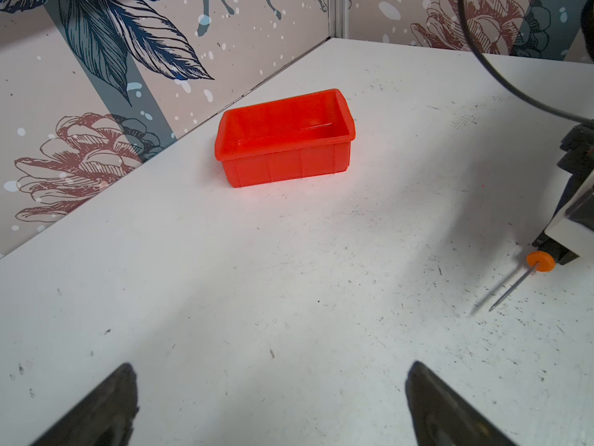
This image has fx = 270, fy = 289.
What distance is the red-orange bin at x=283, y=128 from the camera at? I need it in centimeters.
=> 48.3 centimeters.
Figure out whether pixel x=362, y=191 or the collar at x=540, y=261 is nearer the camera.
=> The collar at x=540, y=261.
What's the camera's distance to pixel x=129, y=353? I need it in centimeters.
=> 27.3 centimeters.
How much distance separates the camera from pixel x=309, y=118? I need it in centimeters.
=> 47.5 centimeters.
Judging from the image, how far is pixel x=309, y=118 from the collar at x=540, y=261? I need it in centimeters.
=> 34.9 centimeters.
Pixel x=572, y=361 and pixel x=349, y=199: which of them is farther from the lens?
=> Pixel x=349, y=199.
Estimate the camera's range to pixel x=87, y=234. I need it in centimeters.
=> 39.3 centimeters.
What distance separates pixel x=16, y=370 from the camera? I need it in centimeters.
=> 27.2 centimeters.
